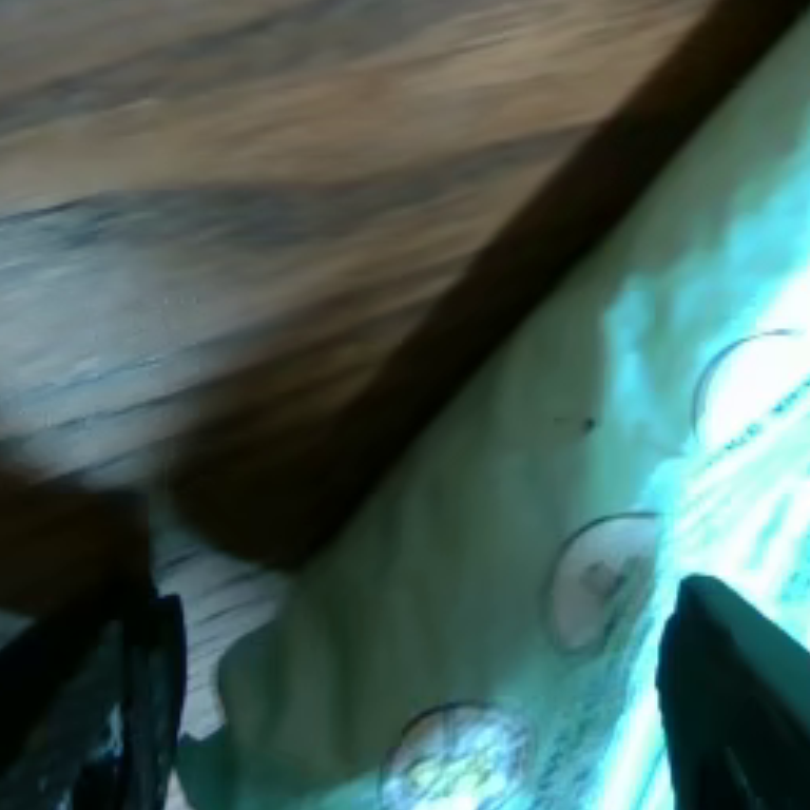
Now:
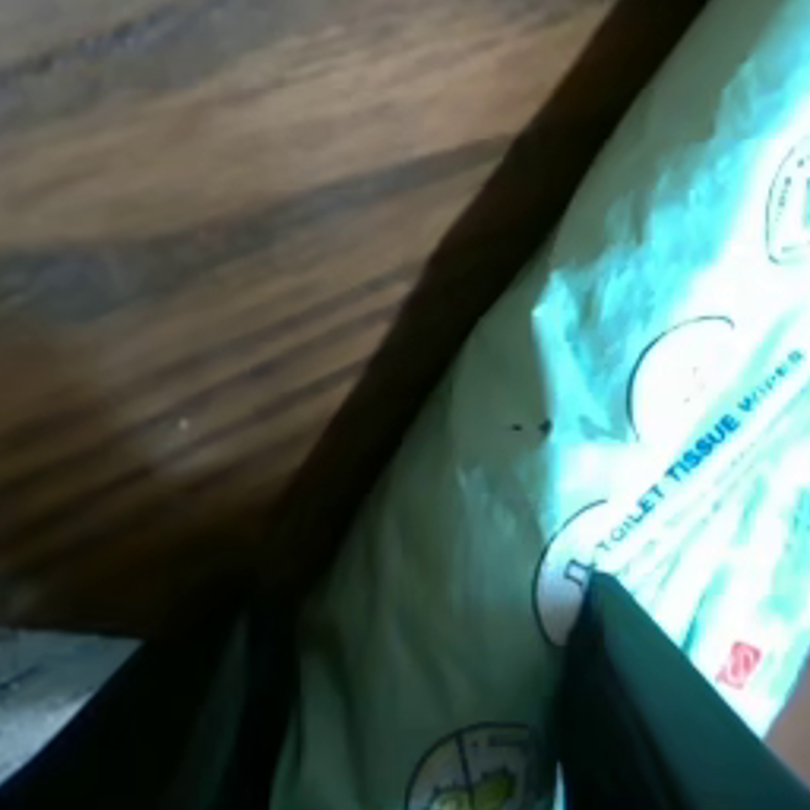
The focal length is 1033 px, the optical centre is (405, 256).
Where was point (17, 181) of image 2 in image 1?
[232, 126]
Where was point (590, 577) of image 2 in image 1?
moved
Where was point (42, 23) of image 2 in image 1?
out of view
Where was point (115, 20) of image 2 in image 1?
out of view
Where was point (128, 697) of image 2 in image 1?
on the gripper
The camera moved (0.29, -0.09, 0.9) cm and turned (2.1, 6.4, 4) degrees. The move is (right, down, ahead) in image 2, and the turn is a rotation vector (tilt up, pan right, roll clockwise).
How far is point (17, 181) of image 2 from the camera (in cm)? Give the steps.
In image 1: (232, 126)
Lens distortion: small
With the camera's turn undone = (232, 126) rotated by (-2.1, -6.4, -4) degrees = (104, 178)
Disparity in x = 104 - 17 = 87 px
Pixels from centre = 104 - 405 = -301 px
Depth = (focal length * move right - pixels from centre * move ahead) / disparity = (1033 * 0.29 - (-301) * 0.9) / 87 = (299.57 - (-270.9)) / 87 = 570.47 / 87 = 6.6 cm
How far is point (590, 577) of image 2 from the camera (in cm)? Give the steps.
In image 1: it moved, so can't triangulate
Estimated depth ≈ 8.7 cm
